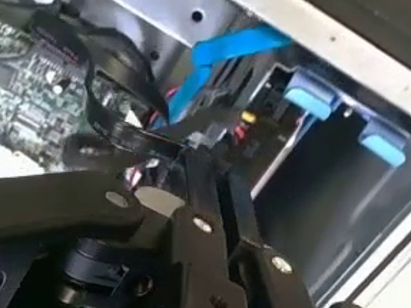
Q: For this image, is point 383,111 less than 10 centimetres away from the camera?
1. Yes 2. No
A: 2.
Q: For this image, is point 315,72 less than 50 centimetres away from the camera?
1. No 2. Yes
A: 2.
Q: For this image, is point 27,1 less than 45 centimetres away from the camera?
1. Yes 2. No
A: 1.
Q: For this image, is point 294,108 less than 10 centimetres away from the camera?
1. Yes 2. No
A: 2.
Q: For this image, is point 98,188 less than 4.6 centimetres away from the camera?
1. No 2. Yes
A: 1.
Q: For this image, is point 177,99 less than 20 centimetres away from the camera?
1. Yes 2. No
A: 2.
